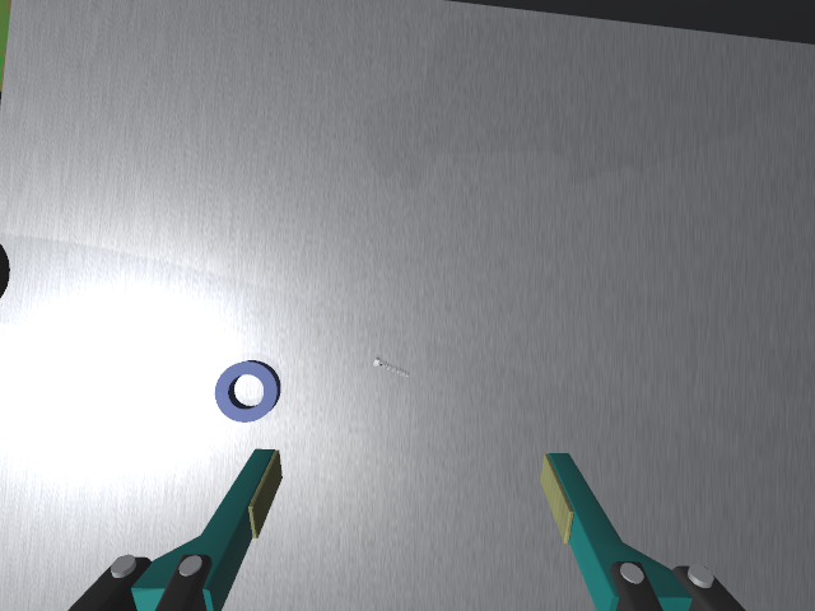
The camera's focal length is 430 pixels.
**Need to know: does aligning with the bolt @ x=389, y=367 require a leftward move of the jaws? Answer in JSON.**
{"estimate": true}

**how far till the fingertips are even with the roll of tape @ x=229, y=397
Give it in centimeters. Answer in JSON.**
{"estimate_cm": 22.9}

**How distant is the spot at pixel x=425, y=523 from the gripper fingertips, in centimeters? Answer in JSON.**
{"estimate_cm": 33.0}

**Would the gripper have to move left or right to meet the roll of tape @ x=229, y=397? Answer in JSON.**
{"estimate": "left"}

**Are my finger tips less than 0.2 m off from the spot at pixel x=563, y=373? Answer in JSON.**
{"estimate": false}

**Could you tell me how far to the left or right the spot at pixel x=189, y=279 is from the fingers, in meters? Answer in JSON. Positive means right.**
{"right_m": -0.217}

